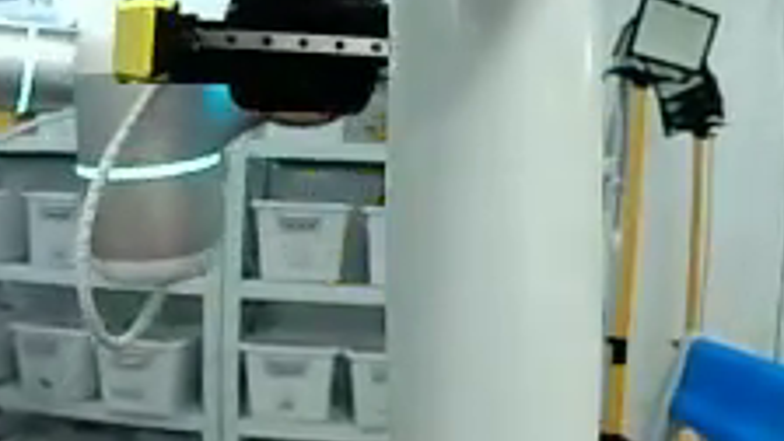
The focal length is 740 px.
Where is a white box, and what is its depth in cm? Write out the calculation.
Location: (299, 236)
Edge pixels: (258, 239), (345, 244)
Size in the image = sqrt((345 - 258)^2 + (244 - 239)^2) = 87 px
True size: about 26.2 cm
Distance from the camera = focal length * true size / size in the image = 740 * 26.2 / 87 = 222.9 cm
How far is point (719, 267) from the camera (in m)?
2.79
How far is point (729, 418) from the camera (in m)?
0.48
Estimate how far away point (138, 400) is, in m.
2.02
